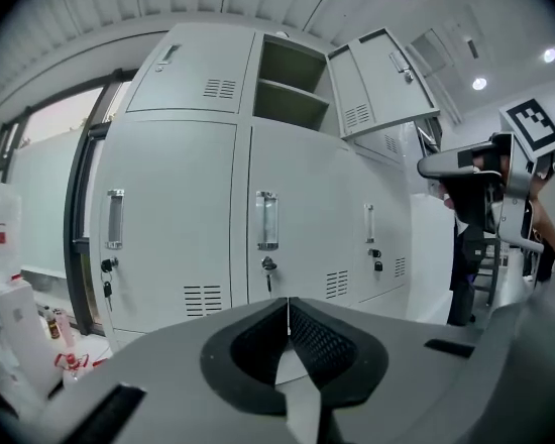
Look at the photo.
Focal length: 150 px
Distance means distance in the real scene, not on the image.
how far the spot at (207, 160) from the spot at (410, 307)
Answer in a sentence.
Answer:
It's about 805 millimeters.
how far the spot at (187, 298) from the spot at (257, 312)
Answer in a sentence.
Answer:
It's about 230 millimeters.
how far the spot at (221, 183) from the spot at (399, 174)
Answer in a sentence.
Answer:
It's about 584 millimeters.
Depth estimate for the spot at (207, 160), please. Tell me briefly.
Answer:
Somewhere near 265 millimeters.
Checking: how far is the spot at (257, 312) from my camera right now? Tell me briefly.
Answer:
Roughly 88 millimeters.
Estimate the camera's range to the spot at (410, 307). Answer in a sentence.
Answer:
It's about 426 millimeters away.
